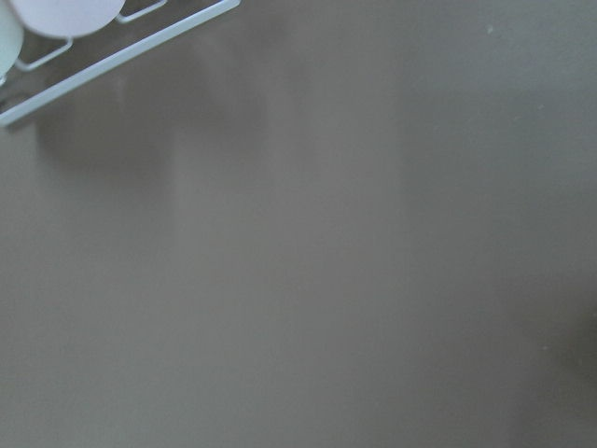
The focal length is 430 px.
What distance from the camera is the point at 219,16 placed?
40.2cm

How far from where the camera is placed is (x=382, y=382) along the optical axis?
372mm

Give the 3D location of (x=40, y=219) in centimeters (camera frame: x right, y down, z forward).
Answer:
(-22.3, -0.5, 37.4)

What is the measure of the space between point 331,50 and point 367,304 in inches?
9.27

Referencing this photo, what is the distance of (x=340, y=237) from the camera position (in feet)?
1.26

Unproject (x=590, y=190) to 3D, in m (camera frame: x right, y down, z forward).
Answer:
(0.272, -0.033, 0.401)

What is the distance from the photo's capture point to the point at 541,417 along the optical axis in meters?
0.37

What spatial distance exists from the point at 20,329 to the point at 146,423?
13.3cm

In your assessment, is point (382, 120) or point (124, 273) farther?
point (382, 120)

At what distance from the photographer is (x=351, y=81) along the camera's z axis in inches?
15.81

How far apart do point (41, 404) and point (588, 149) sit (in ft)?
1.75

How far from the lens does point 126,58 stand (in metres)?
0.39

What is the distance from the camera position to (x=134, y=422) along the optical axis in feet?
1.18

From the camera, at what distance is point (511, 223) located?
394 mm

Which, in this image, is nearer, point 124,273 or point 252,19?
point 124,273

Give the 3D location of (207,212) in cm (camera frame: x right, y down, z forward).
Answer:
(-8.0, -1.2, 38.2)

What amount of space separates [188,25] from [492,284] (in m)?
0.36

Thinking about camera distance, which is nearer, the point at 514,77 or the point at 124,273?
the point at 124,273

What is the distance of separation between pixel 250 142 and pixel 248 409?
0.23 metres

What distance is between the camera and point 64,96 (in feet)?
1.26

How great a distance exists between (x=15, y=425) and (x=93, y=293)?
12.2cm
